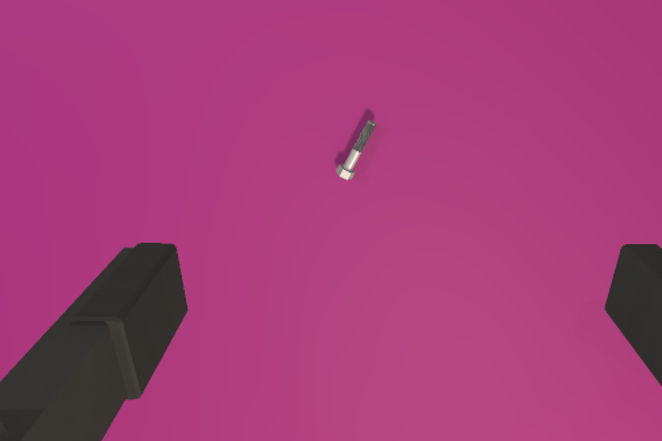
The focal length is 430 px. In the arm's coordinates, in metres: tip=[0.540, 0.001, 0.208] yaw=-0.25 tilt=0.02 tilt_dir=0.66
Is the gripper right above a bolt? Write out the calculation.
Bolt: pixel (355, 153)
Spot straight below the gripper: (379, 131)
Error right in the picture ≈ -0.012 m
Error up in the picture ≈ -0.009 m
Picture right, in the arm's axes = (cos(yaw), sin(yaw)) = (cos(-0.25), sin(-0.25)) = (0.969, -0.247)
Picture up, in the arm's axes = (-sin(yaw), cos(yaw)) = (0.247, 0.969)
Move = error right * picture right + error up * picture up = -0.012 * (0.969, -0.247) + (-0.009) * (0.247, 0.969) = (-0.014, -0.006) m
Goal = tip + move = (0.540, 0.001) + (-0.014, -0.006) = (0.526, -0.005) m
Length of the move = sqrt((-0.014)^2 + (-0.006)^2) = 0.015 m
Lined up (within 0.02 m)? 0.015 < 0.02, so yes
